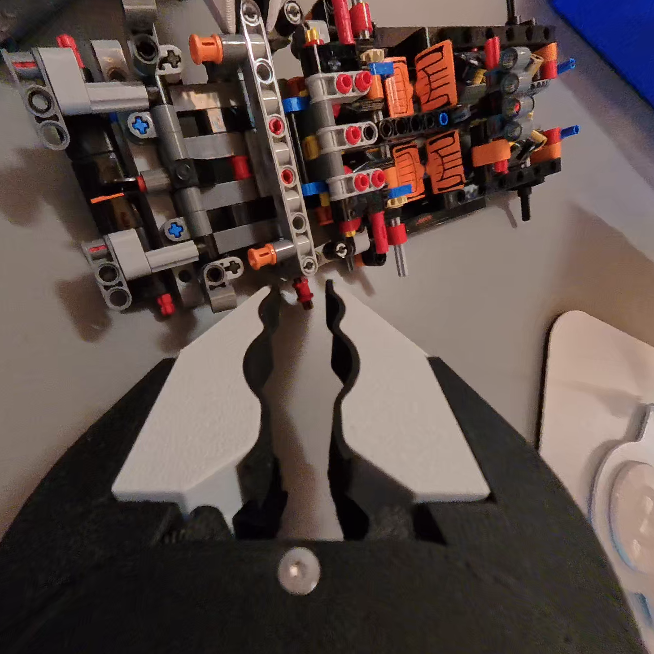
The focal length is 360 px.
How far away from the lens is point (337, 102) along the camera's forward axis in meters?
0.126

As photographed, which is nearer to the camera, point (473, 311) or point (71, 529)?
point (71, 529)

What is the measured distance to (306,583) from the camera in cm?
5.3

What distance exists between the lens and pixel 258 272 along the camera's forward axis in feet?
0.502

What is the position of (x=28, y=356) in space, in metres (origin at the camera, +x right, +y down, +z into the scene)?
(-0.100, 0.010, 0.114)

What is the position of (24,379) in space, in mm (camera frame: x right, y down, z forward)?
(-100, 17, 113)

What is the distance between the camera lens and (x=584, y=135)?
0.907ft

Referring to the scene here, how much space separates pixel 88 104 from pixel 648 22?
1.214 ft

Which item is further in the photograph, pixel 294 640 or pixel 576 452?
pixel 576 452

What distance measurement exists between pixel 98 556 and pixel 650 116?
1.511ft

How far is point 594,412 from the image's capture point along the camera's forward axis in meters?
0.238

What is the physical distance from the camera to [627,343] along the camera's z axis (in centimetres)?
26.2

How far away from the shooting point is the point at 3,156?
11.6 centimetres

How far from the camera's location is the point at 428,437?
75 mm

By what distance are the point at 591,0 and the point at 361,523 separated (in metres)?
0.372

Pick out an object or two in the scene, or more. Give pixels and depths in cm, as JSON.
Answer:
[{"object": "blue bin", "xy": [641, 7], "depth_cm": 25.9}]

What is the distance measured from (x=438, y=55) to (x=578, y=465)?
0.756ft

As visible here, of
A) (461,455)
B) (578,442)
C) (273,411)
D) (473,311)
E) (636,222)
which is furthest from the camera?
(636,222)
